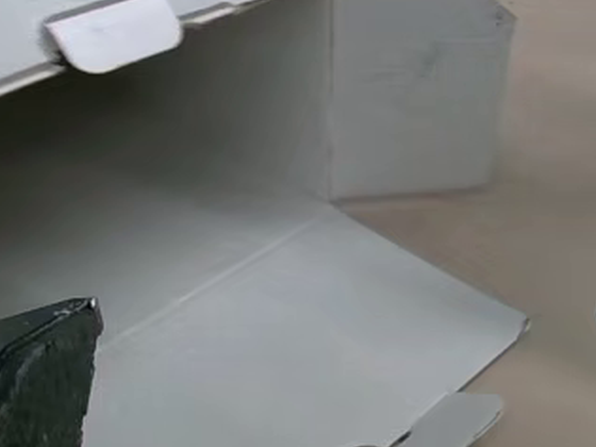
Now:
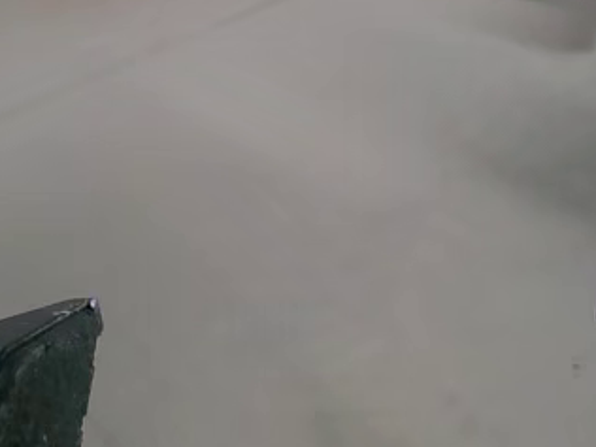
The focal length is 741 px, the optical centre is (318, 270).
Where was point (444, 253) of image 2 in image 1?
[258, 329]
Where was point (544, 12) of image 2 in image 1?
hidden
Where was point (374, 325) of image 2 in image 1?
[197, 422]
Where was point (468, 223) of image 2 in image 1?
[278, 293]
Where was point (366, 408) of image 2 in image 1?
out of view
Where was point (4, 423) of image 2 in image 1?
on the gripper
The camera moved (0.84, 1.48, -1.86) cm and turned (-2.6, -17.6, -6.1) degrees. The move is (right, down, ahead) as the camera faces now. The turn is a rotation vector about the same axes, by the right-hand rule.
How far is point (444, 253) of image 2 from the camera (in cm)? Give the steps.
Match in image 1: (258, 329)
Lens distortion: small
With the camera's turn undone = (258, 329) rotated by (2.6, 17.6, 6.1) degrees = (484, 301)
Shift in y = 301 - 253 = 48 px
Pixels from centre = 301 - 270 = 31 px
Depth = (focal length × move down - pixels from centre × move ahead) / shift = (741 × 1.48 - 31 × (-1.86)) / 48 = (1096.68 - (-57.66)) / 48 = 1154.34 / 48 = 24.0 cm
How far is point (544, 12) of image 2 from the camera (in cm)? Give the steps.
Match in image 1: hidden, so can't triangulate
Estimated depth ≈ 35.5 cm
